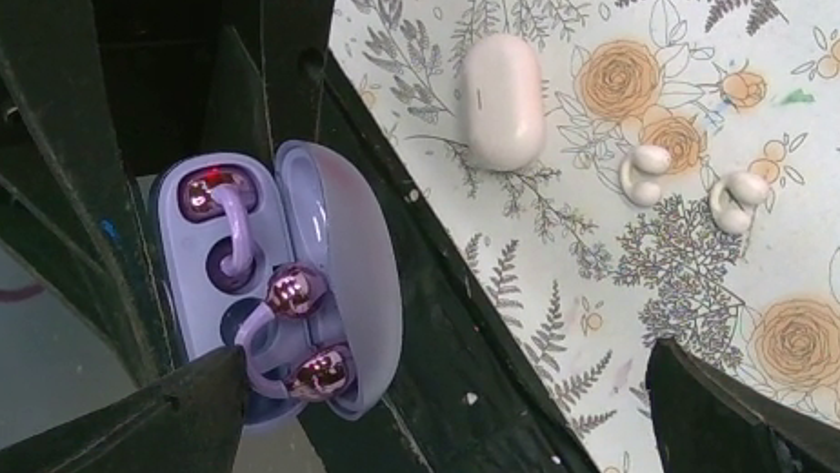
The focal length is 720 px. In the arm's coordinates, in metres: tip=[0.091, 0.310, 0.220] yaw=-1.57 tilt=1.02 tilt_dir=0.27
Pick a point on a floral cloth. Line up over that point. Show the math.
Floral cloth: pixel (800, 8)
Where the gripper would land: (623, 347)
Gap right in the picture ≈ 0.082 m
Gap up in the picture ≈ 0.150 m
Picture right, in the arm's axes = (cos(yaw), sin(yaw)) = (cos(-1.57), sin(-1.57)) = (0.001, -1.000)
Picture up, in the arm's axes = (-sin(yaw), cos(yaw)) = (1.000, 0.001)
Move = gap right × picture right + gap up × picture up = 0.082 × (0.001, -1.000) + 0.150 × (1.000, 0.001) = (0.150, -0.082) m
New position = tip + move = (0.091, 0.310) + (0.150, -0.082) = (0.241, 0.228) m
Distance to move = √(0.150² + (-0.082)²) = 0.171 m
Lined up before moving (within 0.02 m)? 0.171 ≥ 0.02, so no
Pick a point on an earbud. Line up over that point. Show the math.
Earbud: pixel (650, 161)
Where the gripper would land: (623, 347)
Gap right in the picture ≈ 0.016 m
Gap up in the picture ≈ 0.084 m
Picture right, in the arm's axes = (cos(yaw), sin(yaw)) = (cos(-1.57), sin(-1.57)) = (0.001, -1.000)
Picture up, in the arm's axes = (-sin(yaw), cos(yaw)) = (1.000, 0.001)
Move = gap right × picture right + gap up × picture up = 0.016 × (0.001, -1.000) + 0.084 × (1.000, 0.001) = (0.084, -0.016) m
New position = tip + move = (0.091, 0.310) + (0.084, -0.016) = (0.175, 0.294) m
Distance to move = √(0.084² + (-0.016)²) = 0.086 m
Lined up before moving (within 0.02 m)? 0.086 ≥ 0.02, so no
